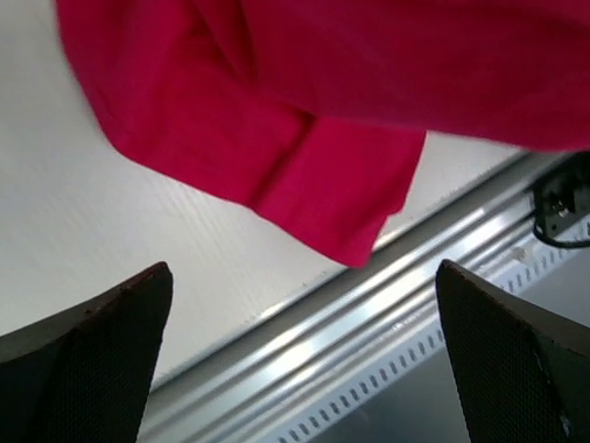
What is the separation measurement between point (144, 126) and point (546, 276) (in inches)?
16.68

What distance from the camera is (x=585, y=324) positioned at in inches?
21.28

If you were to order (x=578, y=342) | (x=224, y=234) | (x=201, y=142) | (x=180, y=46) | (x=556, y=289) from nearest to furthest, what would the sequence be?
(x=578, y=342), (x=180, y=46), (x=201, y=142), (x=224, y=234), (x=556, y=289)

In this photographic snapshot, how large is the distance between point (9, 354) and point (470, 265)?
1.311ft

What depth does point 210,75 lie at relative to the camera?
0.828ft

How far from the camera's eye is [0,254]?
0.855ft

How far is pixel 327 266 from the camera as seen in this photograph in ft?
1.166

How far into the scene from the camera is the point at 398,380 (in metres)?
0.444

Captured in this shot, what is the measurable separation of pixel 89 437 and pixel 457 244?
35.8 cm

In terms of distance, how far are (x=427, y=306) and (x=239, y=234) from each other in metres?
0.200

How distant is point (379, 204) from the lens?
32.3 centimetres

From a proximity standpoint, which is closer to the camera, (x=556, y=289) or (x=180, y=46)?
(x=180, y=46)

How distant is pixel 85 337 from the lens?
93 mm

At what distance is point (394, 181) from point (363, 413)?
0.248 metres

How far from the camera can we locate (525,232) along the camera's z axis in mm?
427

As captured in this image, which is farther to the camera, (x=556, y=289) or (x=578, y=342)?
(x=556, y=289)

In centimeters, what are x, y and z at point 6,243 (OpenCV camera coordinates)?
(-16.3, 1.2, 25.9)

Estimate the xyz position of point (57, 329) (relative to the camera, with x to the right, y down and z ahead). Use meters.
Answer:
(-0.048, 0.022, 0.092)

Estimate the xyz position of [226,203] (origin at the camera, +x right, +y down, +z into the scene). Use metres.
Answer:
(-0.045, -0.012, 0.300)

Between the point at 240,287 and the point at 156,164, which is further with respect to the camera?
the point at 240,287

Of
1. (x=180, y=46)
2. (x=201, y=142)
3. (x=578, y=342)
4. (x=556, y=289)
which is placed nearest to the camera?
(x=578, y=342)

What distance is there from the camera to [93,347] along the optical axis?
3.79 inches

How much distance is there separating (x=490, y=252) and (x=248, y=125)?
0.270m
